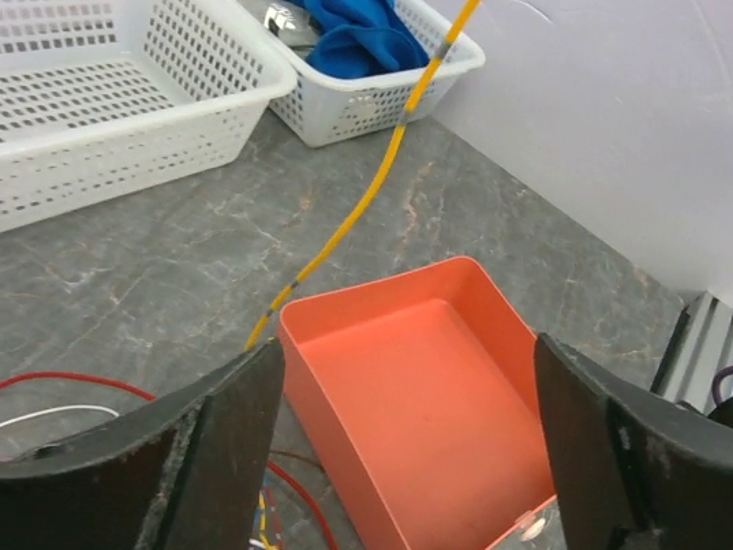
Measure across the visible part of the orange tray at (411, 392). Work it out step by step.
Actual span: about 20.4 cm
Edges: (367, 284), (500, 538)
Apparent span = sqrt((500 - 367)^2 + (538 - 284)^2) = 287 px
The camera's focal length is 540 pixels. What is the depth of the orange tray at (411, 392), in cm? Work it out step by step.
Distance from the camera = focal length * actual span / apparent span = 540 * 20.4 / 287 = 38.4 cm
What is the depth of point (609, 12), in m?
0.574
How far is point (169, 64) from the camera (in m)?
0.541
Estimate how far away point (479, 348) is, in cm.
47.3
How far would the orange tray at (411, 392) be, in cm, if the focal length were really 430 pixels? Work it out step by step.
Distance from the camera = focal length * actual span / apparent span = 430 * 20.4 / 287 = 30.6 cm
